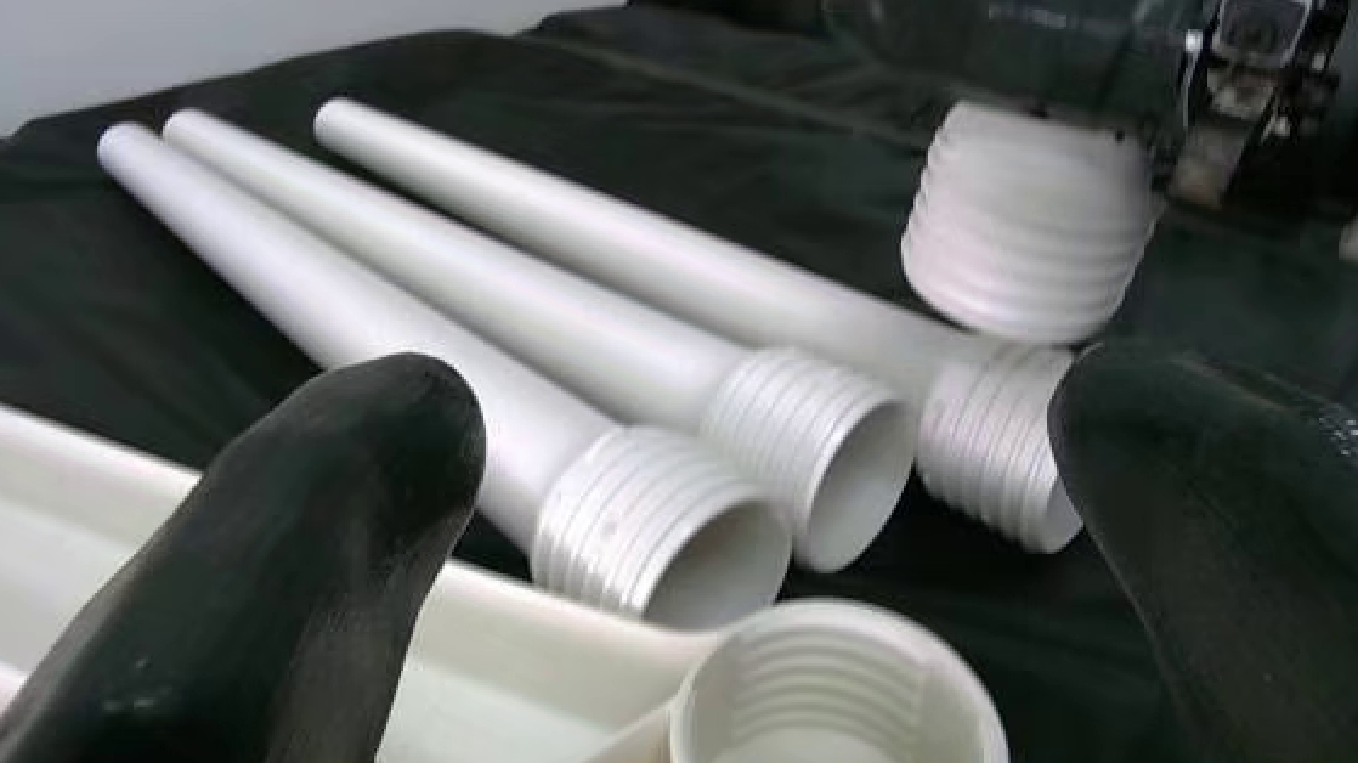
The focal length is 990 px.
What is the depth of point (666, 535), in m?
0.198
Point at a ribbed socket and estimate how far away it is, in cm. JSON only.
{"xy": [805, 424], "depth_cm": 22.8}
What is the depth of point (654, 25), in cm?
68.5
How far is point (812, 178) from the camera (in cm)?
44.8
